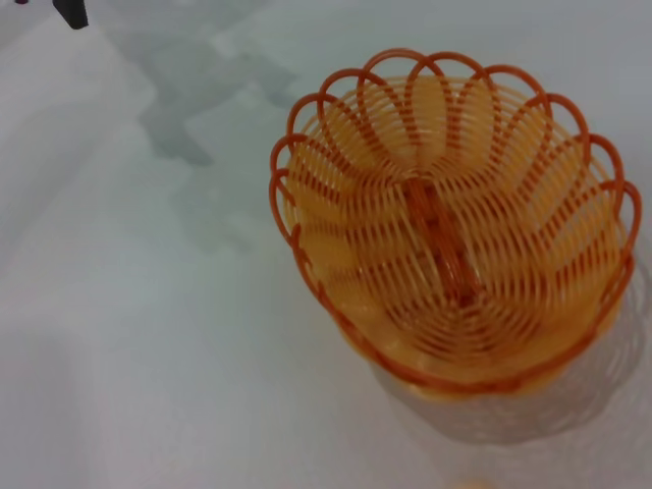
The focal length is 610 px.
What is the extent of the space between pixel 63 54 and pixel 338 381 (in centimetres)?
36.1

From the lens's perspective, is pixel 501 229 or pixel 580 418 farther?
pixel 501 229

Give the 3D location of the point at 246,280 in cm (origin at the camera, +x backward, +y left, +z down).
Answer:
(-31.6, 4.5, 1.8)

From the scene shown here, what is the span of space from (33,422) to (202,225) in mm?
128

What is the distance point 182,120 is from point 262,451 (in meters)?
0.238

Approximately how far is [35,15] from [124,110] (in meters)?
0.183

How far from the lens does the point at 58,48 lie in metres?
0.488

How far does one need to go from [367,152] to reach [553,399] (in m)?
0.154

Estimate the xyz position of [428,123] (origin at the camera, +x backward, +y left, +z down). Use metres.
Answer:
(-0.329, -0.051, -0.065)

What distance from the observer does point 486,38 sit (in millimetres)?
426

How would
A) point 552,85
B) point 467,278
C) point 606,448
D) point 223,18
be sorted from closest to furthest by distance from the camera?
point 606,448, point 467,278, point 552,85, point 223,18

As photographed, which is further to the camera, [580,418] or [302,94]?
[302,94]

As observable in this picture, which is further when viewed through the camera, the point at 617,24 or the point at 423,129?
the point at 617,24

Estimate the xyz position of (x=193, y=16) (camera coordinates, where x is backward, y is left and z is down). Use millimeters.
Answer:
(-494, 111, -182)

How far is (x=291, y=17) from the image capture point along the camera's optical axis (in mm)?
475

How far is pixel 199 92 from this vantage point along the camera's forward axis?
428 millimetres

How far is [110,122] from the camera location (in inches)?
16.43

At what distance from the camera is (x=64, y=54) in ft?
1.577

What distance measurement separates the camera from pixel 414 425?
256 millimetres

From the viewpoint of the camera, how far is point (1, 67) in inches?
18.89

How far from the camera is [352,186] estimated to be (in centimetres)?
32.4

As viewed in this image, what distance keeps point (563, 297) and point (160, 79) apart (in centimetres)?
31.8

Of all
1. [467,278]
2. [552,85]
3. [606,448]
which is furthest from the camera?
[552,85]
